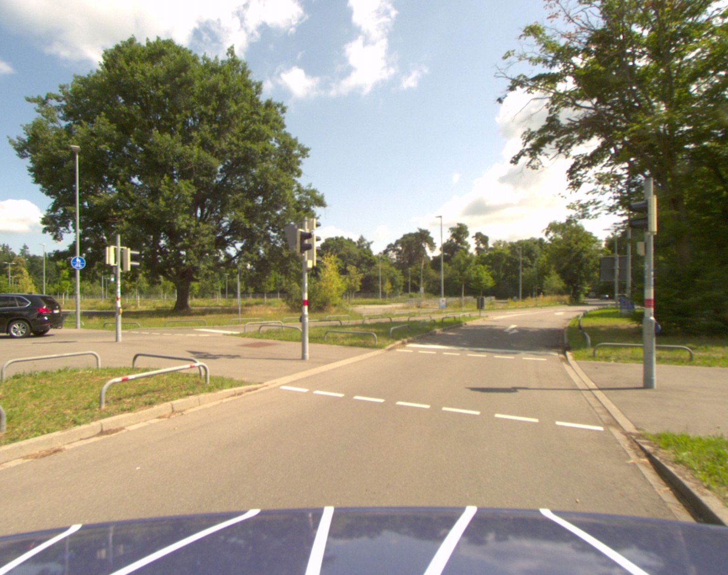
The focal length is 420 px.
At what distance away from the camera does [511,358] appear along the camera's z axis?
40.0 ft

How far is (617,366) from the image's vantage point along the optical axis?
1051cm

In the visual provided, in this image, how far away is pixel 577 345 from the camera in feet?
46.6

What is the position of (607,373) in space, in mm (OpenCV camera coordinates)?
(5415, 1941, 9951)

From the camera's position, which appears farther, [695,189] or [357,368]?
[695,189]

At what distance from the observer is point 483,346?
49.3ft

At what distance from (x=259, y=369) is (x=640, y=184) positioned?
51.6 ft

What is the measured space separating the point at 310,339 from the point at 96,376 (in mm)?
7699

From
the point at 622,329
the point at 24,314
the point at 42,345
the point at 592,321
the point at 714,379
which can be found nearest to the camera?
the point at 714,379

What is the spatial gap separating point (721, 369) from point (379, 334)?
959 centimetres

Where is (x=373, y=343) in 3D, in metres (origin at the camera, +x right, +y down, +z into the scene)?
(0.22, 1.88, 14.16)

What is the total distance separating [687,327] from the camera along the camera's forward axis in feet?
47.2

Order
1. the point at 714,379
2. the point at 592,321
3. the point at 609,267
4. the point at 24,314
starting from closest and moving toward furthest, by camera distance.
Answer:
the point at 714,379 < the point at 24,314 < the point at 592,321 < the point at 609,267

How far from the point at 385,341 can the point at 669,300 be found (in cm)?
941

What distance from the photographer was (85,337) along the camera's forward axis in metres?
16.2

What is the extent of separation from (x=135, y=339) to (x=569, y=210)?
2023 centimetres

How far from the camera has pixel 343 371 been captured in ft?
32.1

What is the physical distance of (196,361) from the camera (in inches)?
409

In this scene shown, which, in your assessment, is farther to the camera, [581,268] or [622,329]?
[581,268]

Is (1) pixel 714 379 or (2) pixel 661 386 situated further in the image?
(1) pixel 714 379

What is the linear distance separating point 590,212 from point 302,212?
17.7 metres

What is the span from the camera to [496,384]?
8.61 m

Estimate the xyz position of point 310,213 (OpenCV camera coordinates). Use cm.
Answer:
(-400, -525, 3003)
